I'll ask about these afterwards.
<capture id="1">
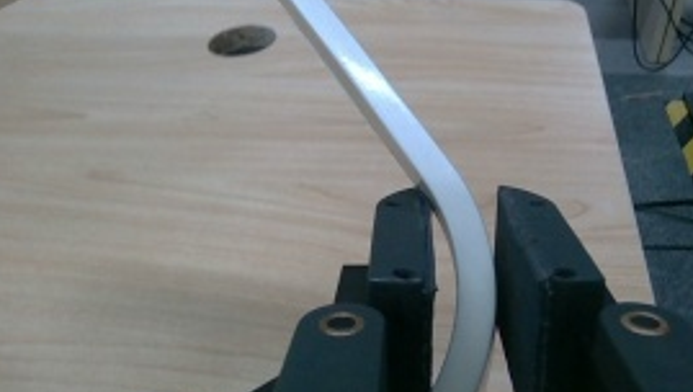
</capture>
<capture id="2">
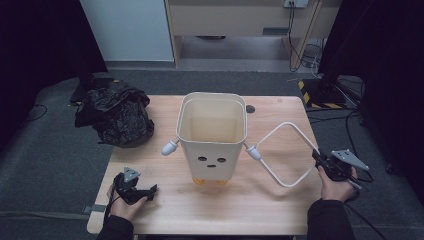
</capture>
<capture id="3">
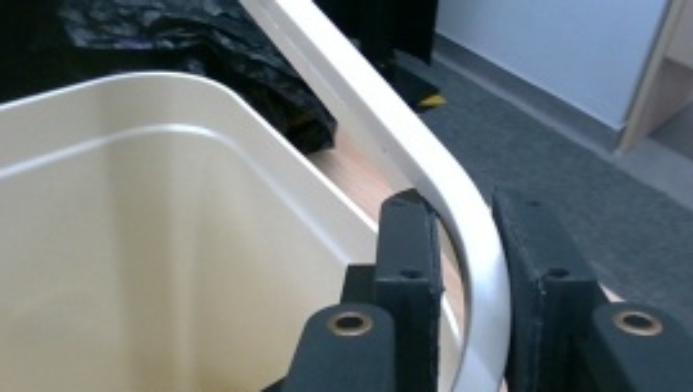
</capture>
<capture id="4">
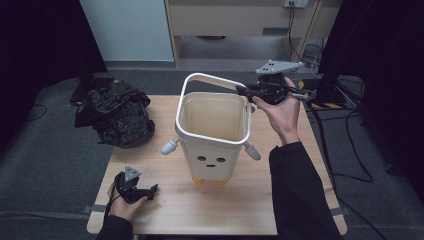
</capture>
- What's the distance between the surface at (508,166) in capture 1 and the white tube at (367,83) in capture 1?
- About 18.3 cm.
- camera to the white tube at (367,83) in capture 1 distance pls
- It's roughly 11.4 cm from the lens.
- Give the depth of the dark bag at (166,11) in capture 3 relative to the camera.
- That's 43.8 cm.
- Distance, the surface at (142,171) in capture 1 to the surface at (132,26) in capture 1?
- Approximately 19.3 cm.
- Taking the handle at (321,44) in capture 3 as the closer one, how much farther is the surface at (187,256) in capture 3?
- Around 11.4 cm, I think.
